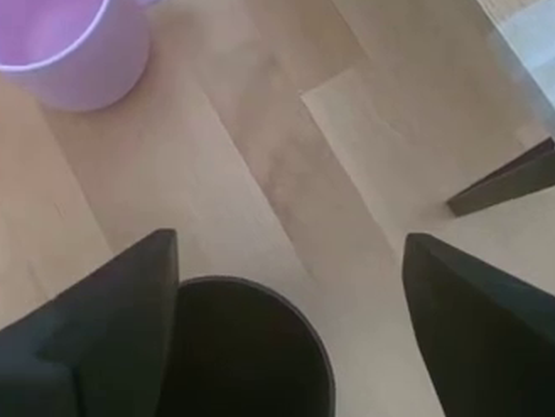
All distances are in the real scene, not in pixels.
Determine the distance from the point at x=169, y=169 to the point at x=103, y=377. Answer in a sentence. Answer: The Euclidean distance from the point at x=169, y=169 to the point at x=103, y=377 measures 257 mm.
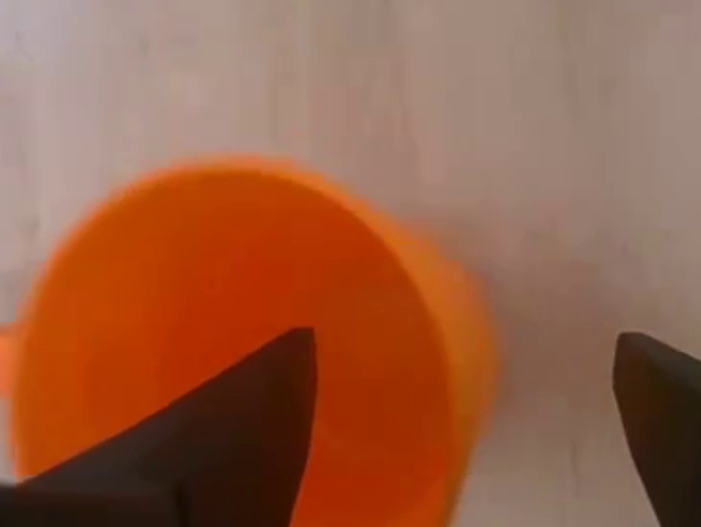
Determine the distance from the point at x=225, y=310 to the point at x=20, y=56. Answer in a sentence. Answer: The Euclidean distance from the point at x=225, y=310 to the point at x=20, y=56 measures 148 mm.
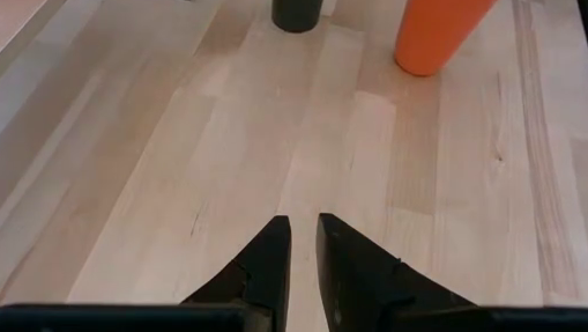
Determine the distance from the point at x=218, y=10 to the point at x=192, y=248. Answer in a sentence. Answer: The Euclidean distance from the point at x=218, y=10 to the point at x=192, y=248 measures 305 mm.
